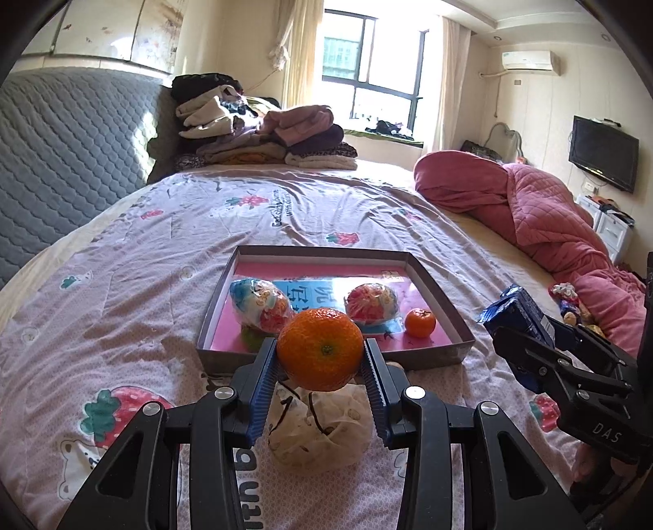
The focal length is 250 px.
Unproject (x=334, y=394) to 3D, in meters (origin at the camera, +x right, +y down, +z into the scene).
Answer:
(0.009, 0.081, 0.165)

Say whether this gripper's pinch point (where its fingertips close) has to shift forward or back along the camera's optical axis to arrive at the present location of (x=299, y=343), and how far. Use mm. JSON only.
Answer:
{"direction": "back", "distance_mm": 29}

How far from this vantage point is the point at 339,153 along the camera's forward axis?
3.969ft

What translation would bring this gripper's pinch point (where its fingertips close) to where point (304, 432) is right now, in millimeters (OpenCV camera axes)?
(-12, 71, 22)

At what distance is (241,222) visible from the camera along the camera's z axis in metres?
0.520

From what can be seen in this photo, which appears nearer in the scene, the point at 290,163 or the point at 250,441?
the point at 250,441

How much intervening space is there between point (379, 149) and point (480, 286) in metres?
2.715

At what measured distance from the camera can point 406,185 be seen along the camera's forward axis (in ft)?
3.339

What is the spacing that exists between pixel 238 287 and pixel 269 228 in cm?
30.1

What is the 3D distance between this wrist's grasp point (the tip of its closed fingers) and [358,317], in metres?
0.140

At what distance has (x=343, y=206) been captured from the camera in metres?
0.663

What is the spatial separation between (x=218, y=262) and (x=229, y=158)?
1010 mm

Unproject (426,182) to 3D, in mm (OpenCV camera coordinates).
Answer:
(401, -376, 865)

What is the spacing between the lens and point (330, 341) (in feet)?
0.337

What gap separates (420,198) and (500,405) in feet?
2.268

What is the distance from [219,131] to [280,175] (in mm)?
527

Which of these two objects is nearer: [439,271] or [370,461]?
[370,461]

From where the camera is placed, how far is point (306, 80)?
6.404 feet

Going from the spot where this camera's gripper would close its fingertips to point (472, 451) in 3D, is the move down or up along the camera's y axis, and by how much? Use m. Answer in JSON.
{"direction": "down", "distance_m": 0.020}

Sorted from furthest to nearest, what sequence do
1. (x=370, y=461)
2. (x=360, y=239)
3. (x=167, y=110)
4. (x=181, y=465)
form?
(x=167, y=110) > (x=360, y=239) > (x=370, y=461) > (x=181, y=465)

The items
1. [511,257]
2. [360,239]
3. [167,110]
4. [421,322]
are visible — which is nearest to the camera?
[421,322]

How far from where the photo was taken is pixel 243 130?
110.6 cm

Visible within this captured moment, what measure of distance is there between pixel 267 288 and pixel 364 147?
9.413 ft

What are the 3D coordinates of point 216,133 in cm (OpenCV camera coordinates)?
(-53.3, -73.2, 102.7)

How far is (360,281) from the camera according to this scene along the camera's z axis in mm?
386

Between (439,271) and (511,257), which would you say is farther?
(511,257)

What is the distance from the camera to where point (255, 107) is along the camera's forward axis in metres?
1.385
